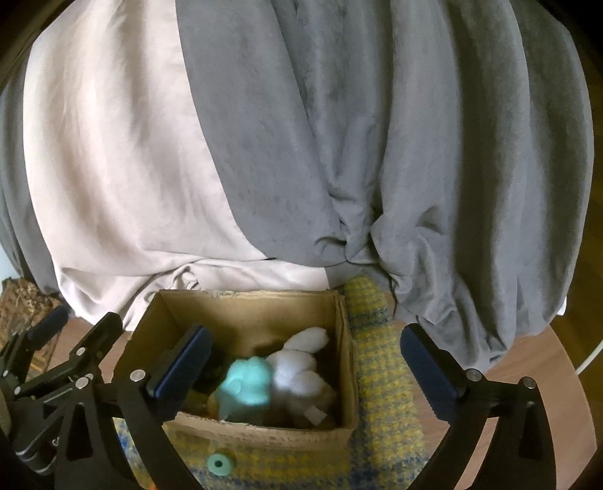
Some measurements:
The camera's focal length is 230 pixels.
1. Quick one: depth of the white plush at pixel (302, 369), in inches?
Estimated at 9.0 in.
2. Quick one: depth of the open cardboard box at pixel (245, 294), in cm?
That's 25.7 cm.
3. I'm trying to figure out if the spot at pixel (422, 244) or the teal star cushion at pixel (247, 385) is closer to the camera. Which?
The teal star cushion at pixel (247, 385), I think.
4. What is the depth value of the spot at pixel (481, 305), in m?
Looks like 0.295 m.
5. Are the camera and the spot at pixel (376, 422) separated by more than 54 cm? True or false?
False
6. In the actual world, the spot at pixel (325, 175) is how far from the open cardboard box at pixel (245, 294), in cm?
The distance is about 18.4 cm.
